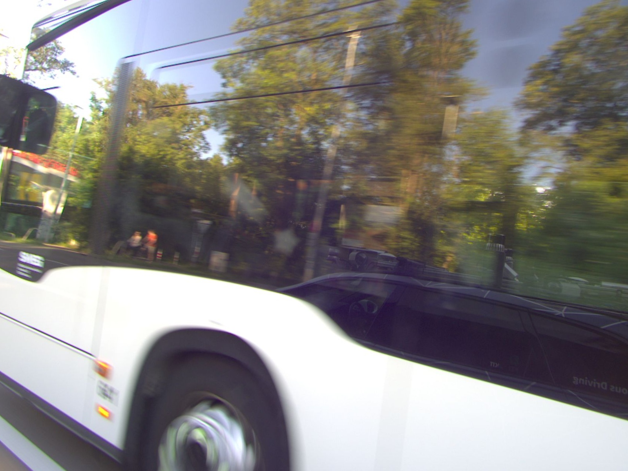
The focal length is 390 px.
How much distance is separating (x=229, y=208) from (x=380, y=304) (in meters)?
1.62

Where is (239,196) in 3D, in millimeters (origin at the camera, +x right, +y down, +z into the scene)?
(-397, -197, 2087)

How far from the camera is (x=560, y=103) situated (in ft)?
3.45

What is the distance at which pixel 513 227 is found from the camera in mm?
1089

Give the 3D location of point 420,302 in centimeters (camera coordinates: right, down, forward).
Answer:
(80, 48, 286)

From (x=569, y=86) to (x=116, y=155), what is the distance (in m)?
3.08

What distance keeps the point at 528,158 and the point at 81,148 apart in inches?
102

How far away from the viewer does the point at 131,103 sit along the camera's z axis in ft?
7.60

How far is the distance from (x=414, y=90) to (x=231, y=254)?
1299 mm

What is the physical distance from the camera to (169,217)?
192 cm

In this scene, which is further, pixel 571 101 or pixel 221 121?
pixel 221 121

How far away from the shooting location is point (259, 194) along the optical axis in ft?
7.42

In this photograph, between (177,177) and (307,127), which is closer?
(307,127)

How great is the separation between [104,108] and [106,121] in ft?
1.62

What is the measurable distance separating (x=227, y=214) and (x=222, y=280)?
0.39m

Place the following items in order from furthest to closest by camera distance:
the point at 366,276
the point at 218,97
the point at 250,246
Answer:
the point at 250,246 > the point at 366,276 > the point at 218,97

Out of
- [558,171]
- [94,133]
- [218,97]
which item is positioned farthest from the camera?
[94,133]

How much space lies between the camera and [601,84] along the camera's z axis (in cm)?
102

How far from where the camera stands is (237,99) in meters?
1.72

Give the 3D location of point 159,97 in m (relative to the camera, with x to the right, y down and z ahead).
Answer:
(-0.84, -0.72, 2.18)

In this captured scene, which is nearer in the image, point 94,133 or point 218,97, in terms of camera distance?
point 218,97

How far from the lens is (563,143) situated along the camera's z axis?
41.6 inches

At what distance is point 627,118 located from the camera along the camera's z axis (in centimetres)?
98
